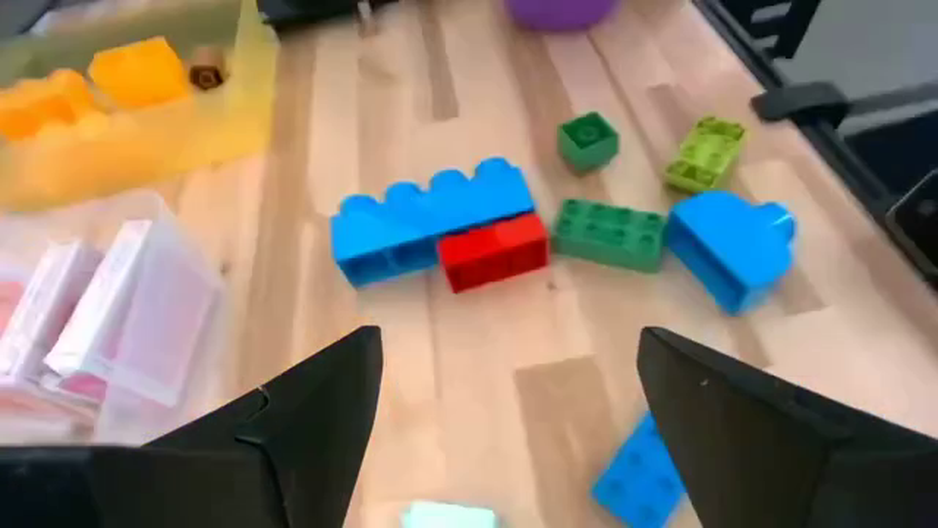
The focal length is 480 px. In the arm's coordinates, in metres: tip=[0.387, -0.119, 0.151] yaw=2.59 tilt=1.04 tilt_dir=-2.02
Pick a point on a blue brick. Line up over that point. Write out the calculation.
Blue brick: at (639, 489)
Where the gripper would land: (549, 504)
Gap right in the image ≈ 0.041 m
Gap up in the image ≈ 0.003 m
Image right, in the arm's axes = (cos(yaw), sin(yaw)) = (cos(2.59), sin(2.59)) = (-0.852, 0.524)
Image up, in the arm's axes = (-sin(yaw), cos(yaw)) = (-0.524, -0.852)
Move = gap right × image right + gap up × image up = 0.041 × (-0.852, 0.524) + 0.003 × (-0.524, -0.852) = (-0.037, 0.019) m
New position = tip + move = (0.387, -0.119) + (-0.037, 0.019) = (0.350, -0.100) m
Distance to move = √((-0.037)² + 0.019²) = 0.042 m
Lined up before moving (within 0.02 m)? 0.042 ≥ 0.02, so no
